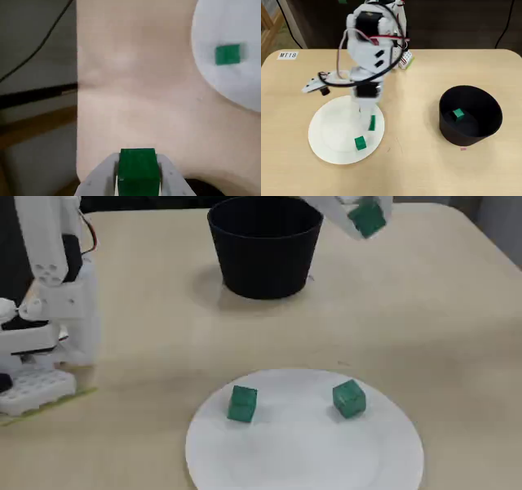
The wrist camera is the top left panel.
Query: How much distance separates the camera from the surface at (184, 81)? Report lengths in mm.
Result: 185 mm, roughly.
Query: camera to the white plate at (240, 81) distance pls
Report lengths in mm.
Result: Maybe 152 mm.
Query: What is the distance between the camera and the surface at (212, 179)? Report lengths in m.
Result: I'd estimate 0.200 m.
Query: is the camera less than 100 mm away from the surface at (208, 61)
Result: No.
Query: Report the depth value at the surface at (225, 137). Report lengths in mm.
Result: Close to 176 mm.
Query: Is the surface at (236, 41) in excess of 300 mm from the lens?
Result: No.
